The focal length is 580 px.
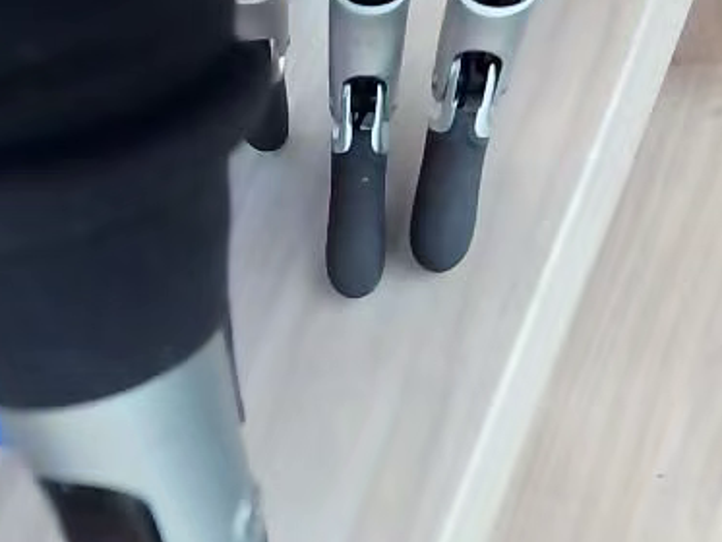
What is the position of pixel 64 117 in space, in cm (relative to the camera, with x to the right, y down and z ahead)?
(-2.2, -1.1, 4.1)

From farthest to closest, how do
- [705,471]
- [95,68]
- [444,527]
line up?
[705,471], [444,527], [95,68]

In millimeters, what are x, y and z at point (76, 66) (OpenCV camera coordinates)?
(-20, -15, 40)

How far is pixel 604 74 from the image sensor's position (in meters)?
0.120

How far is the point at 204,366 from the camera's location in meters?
0.060

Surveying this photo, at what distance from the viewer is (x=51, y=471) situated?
0.053m

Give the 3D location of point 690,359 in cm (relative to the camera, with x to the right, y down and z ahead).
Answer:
(22.4, 6.1, 43.0)

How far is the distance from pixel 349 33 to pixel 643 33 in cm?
5.7

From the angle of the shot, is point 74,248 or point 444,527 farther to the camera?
point 444,527

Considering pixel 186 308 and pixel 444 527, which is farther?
pixel 444 527

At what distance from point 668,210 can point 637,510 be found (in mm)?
214

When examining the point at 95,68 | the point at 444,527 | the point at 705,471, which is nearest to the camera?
the point at 95,68

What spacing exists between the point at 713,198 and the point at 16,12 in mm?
493

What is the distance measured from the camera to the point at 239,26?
0.124m

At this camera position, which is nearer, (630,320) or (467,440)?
(467,440)

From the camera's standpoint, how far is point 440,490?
0.106m

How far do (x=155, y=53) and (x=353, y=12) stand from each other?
7.0 centimetres

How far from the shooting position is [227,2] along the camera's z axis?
49mm

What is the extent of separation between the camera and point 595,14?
4.91 inches

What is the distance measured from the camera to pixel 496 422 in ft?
0.353

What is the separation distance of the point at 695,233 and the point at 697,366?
0.313 feet

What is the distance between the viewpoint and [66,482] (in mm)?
53
